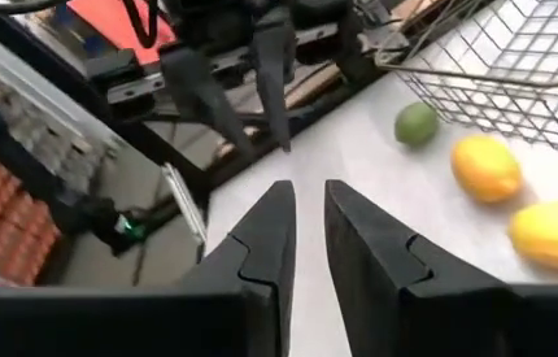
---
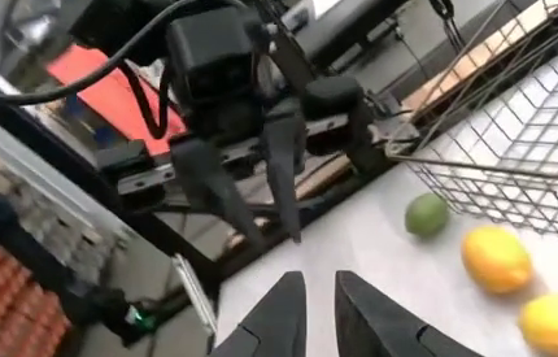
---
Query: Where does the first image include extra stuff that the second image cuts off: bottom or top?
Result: bottom
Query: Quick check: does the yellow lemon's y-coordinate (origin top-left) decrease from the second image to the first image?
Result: yes
